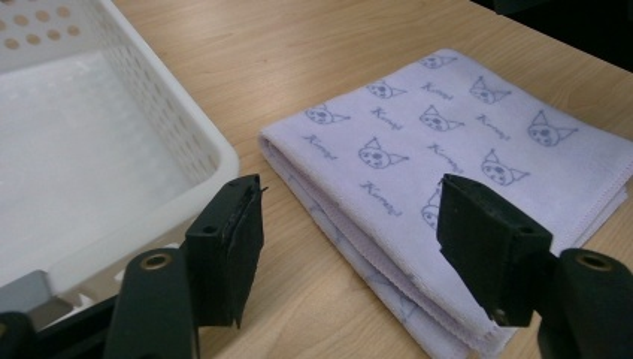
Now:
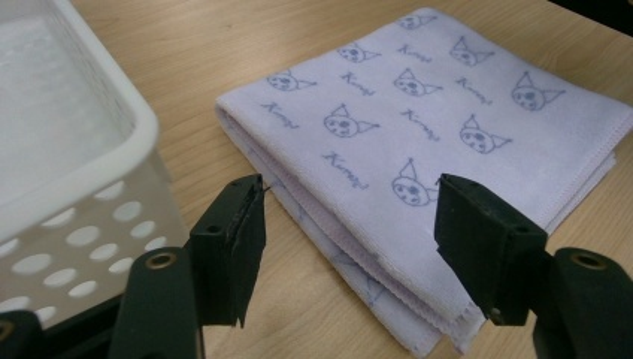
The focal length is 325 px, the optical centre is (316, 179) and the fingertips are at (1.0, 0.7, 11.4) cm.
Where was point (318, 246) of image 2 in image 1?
[354, 266]
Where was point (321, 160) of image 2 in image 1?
[359, 189]
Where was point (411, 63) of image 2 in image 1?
[434, 100]
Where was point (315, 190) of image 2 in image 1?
[355, 216]
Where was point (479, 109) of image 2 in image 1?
[499, 145]
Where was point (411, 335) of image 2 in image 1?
[441, 350]
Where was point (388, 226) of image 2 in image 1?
[421, 250]
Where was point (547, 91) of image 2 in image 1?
[561, 129]
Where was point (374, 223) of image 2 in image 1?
[408, 247]
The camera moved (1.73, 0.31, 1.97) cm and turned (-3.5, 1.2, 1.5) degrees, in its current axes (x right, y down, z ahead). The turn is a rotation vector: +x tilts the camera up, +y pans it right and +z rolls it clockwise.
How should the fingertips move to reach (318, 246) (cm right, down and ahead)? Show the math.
Match in image 1: (354, 266)
Lens distortion: small
With the camera's turn undone = (354, 266) rotated by (3.5, -1.2, -1.5) degrees = (349, 244)
Parallax in x = 349 - 318 = 31 px
Pixels from centre = 349 - 316 = 33 px
Depth = (focal length * move right - pixels from centre * move ahead) / parallax = (325 * 1.73 - 33 * 1.97) / 31 = (562.25 - 65.01) / 31 = 497.24 / 31 = 16.0 cm
Right of the camera = (x - centre x) * depth / focal length = (318 - 316) * 16.0 / 325 = 0.1 cm
Down from the camera = (y - centre y) * depth / focal length = (246 - 179) * 16.0 / 325 = 3.3 cm
Offset = (right, down, depth) - fingertips = (0.1, 3.3, 16.0) - (1.0, 0.7, 11.4) = (-0.9, 2.6, 4.6) cm
Would closing now pinch that exact spot? no
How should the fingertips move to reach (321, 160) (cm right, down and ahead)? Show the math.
Match in image 1: (359, 189)
Lens distortion: small
With the camera's turn undone = (359, 189) rotated by (3.5, -1.2, -1.5) degrees = (352, 168)
Parallax in x = 352 - 321 = 31 px
Pixels from centre = 352 - 316 = 36 px
Depth = (focal length * move right - pixels from centre * move ahead) / parallax = (325 * 1.73 - 36 * 1.97) / 31 = (562.25 - 70.92) / 31 = 491.33 / 31 = 15.8 cm
Right of the camera = (x - centre x) * depth / focal length = (321 - 316) * 15.8 / 325 = 0.2 cm
Down from the camera = (y - centre y) * depth / focal length = (160 - 179) * 15.8 / 325 = -0.9 cm
Offset = (right, down, depth) - fingertips = (0.2, -0.9, 15.8) - (1.0, 0.7, 11.4) = (-0.8, -1.6, 4.4) cm
Would closing now pinch that exact spot? no
